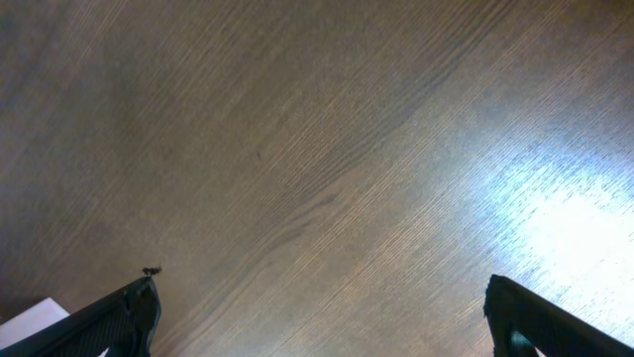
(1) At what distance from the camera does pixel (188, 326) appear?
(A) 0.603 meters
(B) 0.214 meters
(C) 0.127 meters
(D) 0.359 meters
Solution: D
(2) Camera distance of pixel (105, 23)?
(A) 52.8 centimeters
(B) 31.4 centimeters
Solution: B
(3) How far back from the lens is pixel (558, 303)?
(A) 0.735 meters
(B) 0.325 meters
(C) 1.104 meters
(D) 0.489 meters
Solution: B
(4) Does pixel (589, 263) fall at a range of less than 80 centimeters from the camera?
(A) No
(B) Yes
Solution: B
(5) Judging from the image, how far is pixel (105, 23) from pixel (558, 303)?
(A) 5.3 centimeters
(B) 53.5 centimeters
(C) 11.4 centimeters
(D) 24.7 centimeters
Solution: B
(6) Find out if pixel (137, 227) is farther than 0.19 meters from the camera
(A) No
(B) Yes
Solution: B
